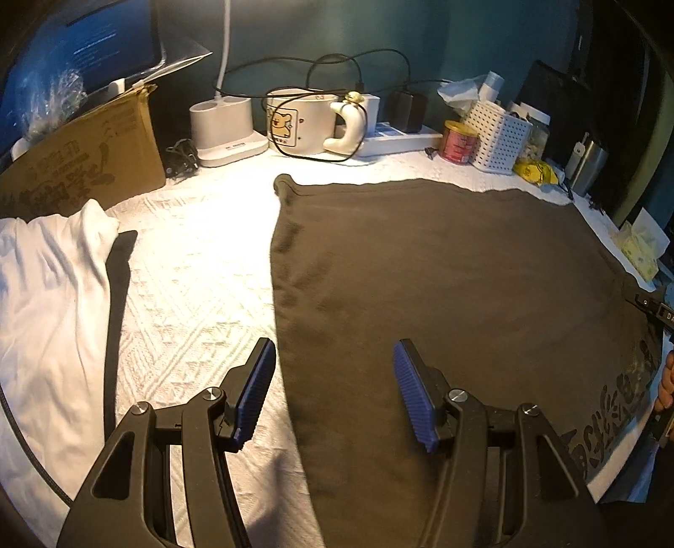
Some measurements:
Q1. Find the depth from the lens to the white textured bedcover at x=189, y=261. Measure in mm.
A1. 184

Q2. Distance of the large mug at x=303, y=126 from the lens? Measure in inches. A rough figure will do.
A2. 11

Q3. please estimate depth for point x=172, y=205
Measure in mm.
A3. 224

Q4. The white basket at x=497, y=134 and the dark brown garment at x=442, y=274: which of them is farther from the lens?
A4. white basket

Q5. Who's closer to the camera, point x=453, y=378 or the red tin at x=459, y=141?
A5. point x=453, y=378

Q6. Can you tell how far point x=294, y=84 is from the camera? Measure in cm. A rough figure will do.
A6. 31

